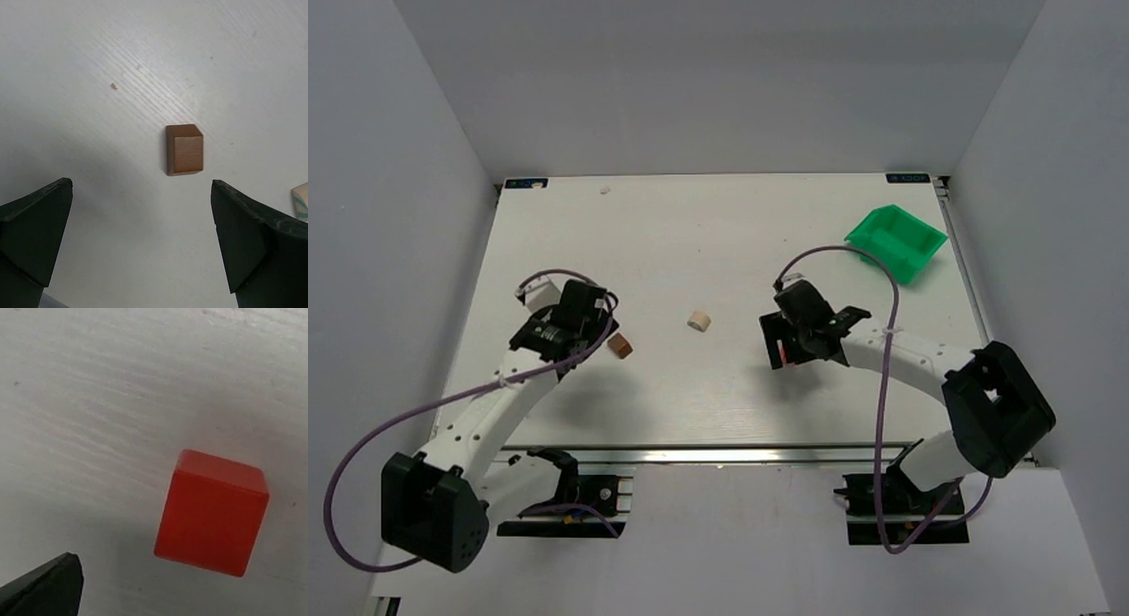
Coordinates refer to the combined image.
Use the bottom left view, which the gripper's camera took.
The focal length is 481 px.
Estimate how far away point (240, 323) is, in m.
0.154
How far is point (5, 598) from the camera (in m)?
0.104
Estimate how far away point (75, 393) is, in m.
0.163
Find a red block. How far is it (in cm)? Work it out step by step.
Position in the image: (210, 513)
Opposite edges: (165, 500), (261, 526)
Apparent size = sqrt((261 - 165)^2 + (526 - 500)^2) = 99 px
Real size: about 3.0 cm
Depth = focal length * real size / apparent size = 481 * 3.0 / 99 = 14.6 cm
